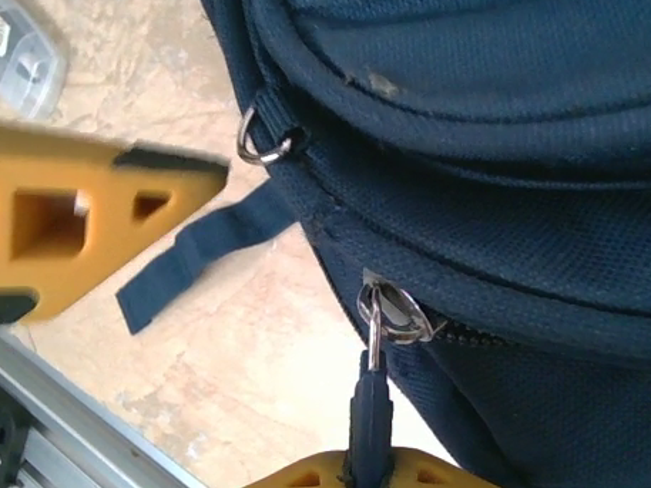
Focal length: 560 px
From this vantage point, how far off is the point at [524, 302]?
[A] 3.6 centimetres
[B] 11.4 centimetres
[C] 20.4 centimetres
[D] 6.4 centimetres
D
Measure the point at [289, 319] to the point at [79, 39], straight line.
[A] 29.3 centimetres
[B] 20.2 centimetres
B
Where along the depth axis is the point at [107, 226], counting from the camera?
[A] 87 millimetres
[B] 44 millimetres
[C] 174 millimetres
A
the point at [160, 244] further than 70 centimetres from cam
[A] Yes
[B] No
B
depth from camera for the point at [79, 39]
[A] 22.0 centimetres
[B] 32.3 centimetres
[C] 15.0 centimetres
B
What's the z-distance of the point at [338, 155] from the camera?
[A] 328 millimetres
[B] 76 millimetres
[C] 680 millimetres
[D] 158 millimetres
B
